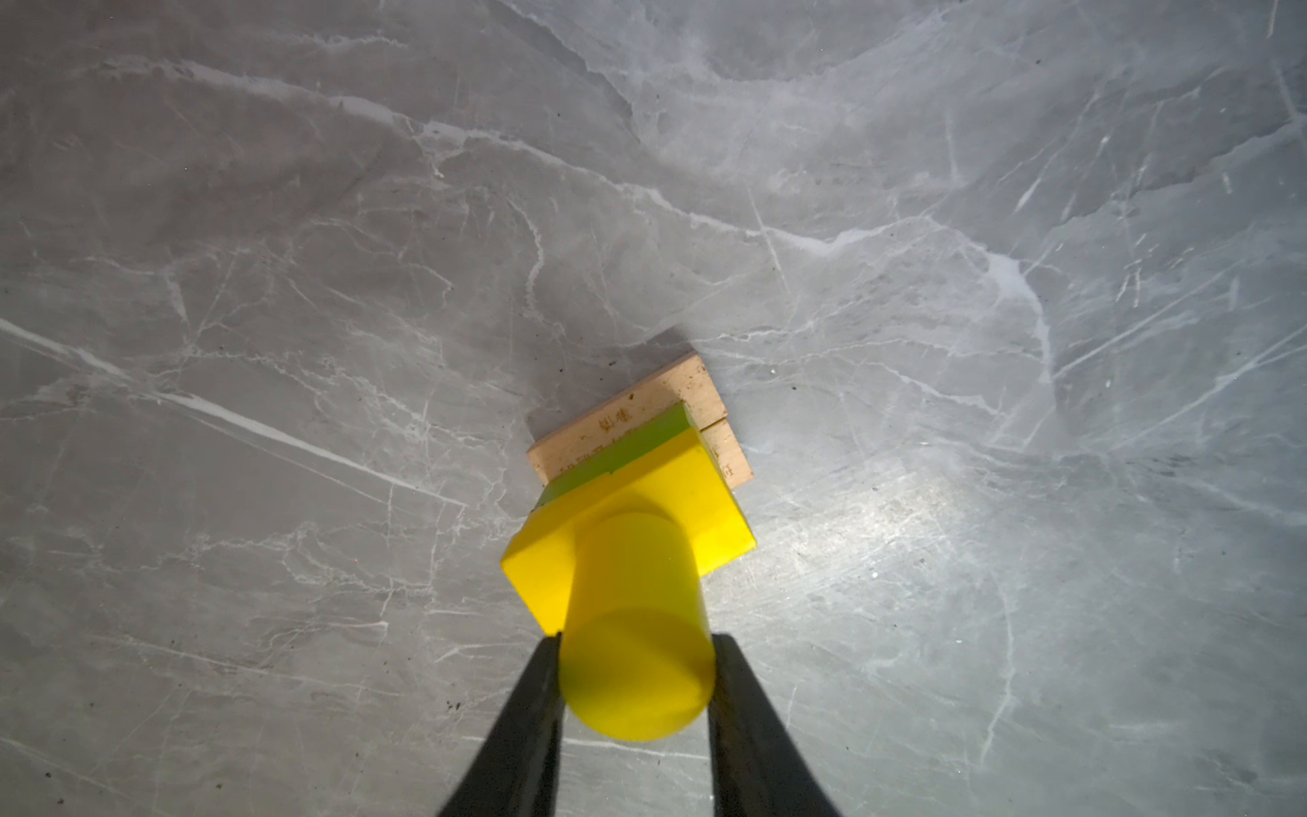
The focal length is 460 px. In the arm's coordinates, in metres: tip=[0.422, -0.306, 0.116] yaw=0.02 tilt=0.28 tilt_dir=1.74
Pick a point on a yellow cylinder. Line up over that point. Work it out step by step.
Yellow cylinder: pixel (637, 662)
Where the gripper would land: (633, 666)
Gap right in the picture ≈ 0.001 m
Gap up in the picture ≈ 0.009 m
Picture right, in the arm's axes = (cos(yaw), sin(yaw)) = (cos(0.02), sin(0.02)) = (1.000, 0.020)
Picture up, in the arm's axes = (-sin(yaw), cos(yaw)) = (-0.020, 1.000)
Move = gap right × picture right + gap up × picture up = 0.001 × (1.000, 0.020) + 0.009 × (-0.020, 1.000) = (0.001, 0.009) m
New position = tip + move = (0.422, -0.306) + (0.001, 0.009) = (0.423, -0.297) m
Length of the move = √(0.001² + 0.009²) = 0.009 m
Lined up before the move (within 0.02 m)? 0.009 < 0.02, so yes
